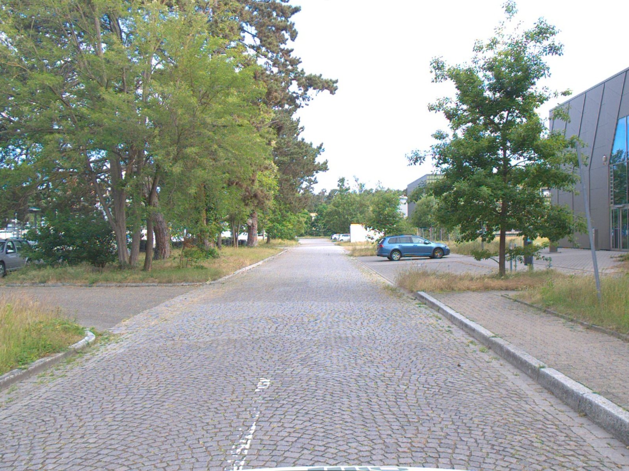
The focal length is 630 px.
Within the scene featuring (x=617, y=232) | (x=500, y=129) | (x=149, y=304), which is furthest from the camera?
(x=617, y=232)

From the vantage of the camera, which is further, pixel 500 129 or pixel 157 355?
pixel 500 129

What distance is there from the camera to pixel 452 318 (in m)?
12.0

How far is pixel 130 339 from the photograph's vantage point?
10048mm

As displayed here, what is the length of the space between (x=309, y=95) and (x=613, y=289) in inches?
1047

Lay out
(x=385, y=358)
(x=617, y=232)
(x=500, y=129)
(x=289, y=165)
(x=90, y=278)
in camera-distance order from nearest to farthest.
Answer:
(x=385, y=358), (x=500, y=129), (x=90, y=278), (x=617, y=232), (x=289, y=165)

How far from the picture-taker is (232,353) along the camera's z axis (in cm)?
838

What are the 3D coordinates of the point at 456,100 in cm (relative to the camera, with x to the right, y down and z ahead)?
(430, -391, 1916)

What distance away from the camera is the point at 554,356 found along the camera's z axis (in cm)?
763

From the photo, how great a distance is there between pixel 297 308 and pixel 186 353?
4.98 metres

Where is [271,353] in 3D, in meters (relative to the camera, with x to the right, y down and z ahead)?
(-0.56, 1.47, 8.30)

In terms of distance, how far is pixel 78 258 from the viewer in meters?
24.5

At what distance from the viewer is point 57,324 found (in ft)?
31.0

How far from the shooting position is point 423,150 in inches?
726

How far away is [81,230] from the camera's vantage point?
22.8 metres

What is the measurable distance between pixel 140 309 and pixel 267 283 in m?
6.80

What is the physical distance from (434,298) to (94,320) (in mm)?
7385

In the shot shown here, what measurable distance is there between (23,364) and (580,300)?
29.5ft

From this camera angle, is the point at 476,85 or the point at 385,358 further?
the point at 476,85

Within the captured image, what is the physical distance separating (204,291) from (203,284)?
2.19 meters

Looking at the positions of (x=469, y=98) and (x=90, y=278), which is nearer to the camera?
(x=469, y=98)

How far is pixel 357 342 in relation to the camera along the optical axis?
9.14 meters

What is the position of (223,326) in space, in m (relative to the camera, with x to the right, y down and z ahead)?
(-1.55, 1.48, 10.81)
